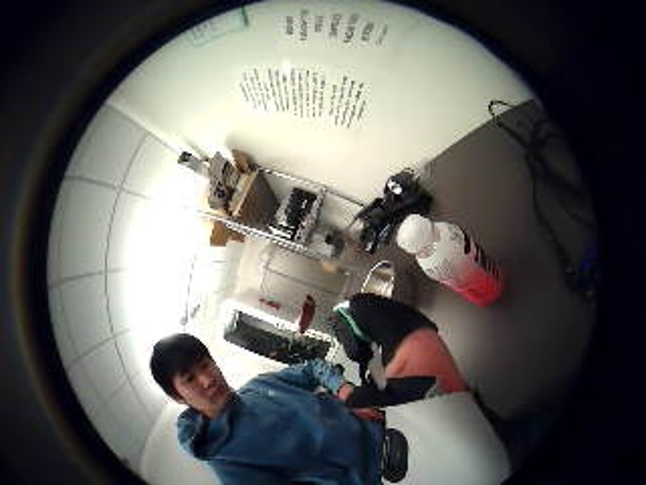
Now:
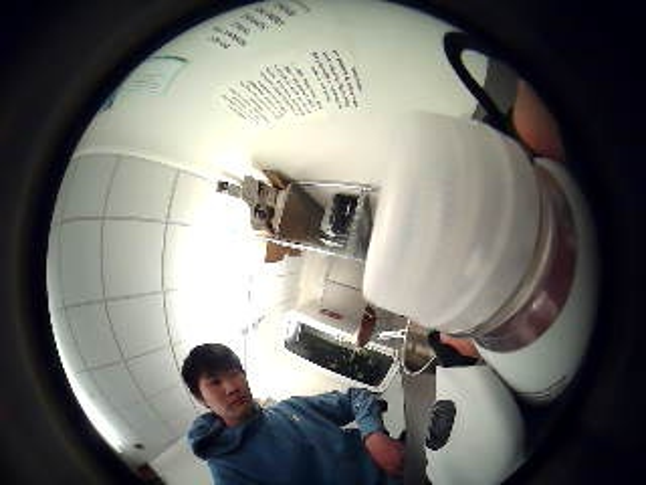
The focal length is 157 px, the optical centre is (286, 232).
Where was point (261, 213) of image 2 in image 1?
[221, 192]
